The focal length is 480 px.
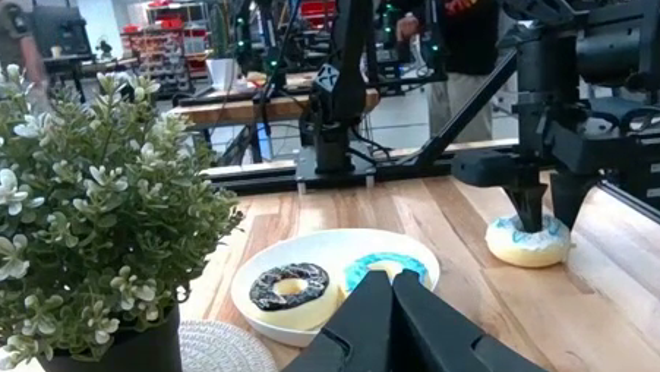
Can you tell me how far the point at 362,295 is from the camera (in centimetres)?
9.0

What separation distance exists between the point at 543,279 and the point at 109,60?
381.2 cm

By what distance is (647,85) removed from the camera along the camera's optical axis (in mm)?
378

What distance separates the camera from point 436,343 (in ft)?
0.228

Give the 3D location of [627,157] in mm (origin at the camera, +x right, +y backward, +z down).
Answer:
(264, -409, -25)

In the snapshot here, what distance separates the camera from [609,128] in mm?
411

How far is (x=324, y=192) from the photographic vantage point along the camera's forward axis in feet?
2.452

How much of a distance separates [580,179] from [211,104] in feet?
5.255

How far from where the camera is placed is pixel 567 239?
462mm

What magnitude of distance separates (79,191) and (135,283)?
0.052 metres

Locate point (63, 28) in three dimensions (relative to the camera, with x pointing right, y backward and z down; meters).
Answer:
(-1.918, -3.566, -1.131)

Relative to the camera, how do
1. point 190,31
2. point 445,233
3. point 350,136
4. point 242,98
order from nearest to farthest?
point 445,233
point 350,136
point 242,98
point 190,31

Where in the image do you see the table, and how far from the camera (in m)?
[524, 325], 0.373 m

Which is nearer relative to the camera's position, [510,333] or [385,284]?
[385,284]

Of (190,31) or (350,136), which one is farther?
(190,31)

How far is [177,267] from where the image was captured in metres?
0.258

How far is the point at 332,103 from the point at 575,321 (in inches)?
17.43

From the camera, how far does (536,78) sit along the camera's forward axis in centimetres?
44.4
